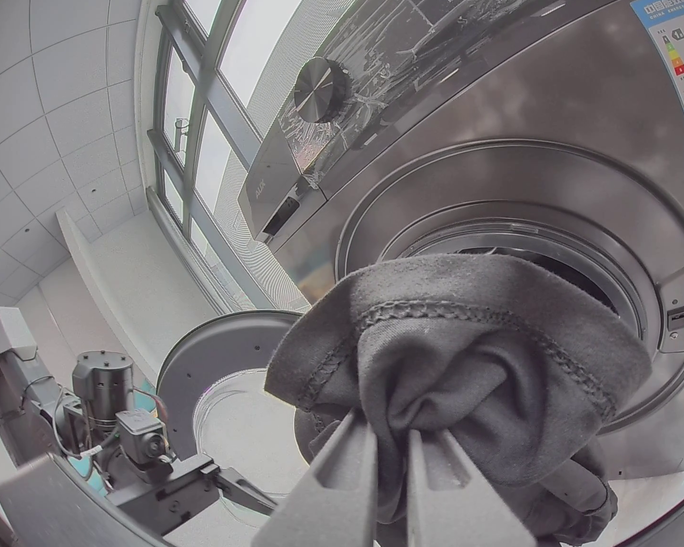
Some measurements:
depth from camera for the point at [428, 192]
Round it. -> 0.20 metres
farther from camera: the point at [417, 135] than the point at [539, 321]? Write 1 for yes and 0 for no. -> 1
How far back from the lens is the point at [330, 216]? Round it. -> 0.29 metres
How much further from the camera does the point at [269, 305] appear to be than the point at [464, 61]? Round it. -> 2.50 metres
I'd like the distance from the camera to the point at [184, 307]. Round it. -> 3.24 metres
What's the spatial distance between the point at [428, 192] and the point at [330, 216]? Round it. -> 0.12 metres
